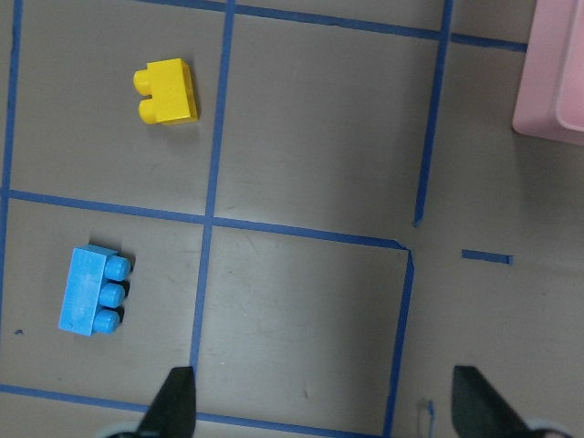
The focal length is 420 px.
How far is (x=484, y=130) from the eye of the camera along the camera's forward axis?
477 millimetres

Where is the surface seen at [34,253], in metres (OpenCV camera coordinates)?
(-0.306, 0.038, 0.496)

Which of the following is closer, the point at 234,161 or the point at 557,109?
the point at 557,109

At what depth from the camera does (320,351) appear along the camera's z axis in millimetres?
501

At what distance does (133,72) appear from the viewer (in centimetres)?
47.6

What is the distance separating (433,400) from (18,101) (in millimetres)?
595

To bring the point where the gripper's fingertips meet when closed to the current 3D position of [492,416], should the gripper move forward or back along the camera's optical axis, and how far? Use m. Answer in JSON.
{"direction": "back", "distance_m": 0.045}

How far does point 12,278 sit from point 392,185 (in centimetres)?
46.0

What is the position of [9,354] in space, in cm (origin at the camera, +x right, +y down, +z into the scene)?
(-34.3, 16.1, 50.7)

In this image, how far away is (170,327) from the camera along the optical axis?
50.1 cm

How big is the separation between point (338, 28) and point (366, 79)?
6.4cm

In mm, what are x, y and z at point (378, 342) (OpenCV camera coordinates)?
(99, 144, 500)

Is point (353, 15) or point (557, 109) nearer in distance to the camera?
point (557, 109)

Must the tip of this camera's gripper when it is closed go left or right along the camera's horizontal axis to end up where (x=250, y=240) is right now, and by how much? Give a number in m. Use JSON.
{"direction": "left", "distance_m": 0.063}

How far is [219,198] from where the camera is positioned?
48.7 cm

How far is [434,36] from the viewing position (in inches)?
18.49

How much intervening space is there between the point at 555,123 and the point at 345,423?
396 millimetres

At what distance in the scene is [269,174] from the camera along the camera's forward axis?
1.589 ft

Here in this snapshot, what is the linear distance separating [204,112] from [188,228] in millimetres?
134

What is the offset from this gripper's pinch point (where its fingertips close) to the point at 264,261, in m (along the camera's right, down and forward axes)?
(-0.048, -0.010, 0.333)

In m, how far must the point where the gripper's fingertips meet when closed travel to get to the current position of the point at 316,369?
0.36

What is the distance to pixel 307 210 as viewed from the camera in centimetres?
48.7

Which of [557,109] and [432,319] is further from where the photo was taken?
[432,319]

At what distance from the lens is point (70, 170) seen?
487 mm

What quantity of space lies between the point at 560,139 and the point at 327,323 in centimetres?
32.4

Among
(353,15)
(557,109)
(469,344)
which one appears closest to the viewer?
(557,109)

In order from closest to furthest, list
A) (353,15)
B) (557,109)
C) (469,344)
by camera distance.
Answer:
1. (557,109)
2. (353,15)
3. (469,344)
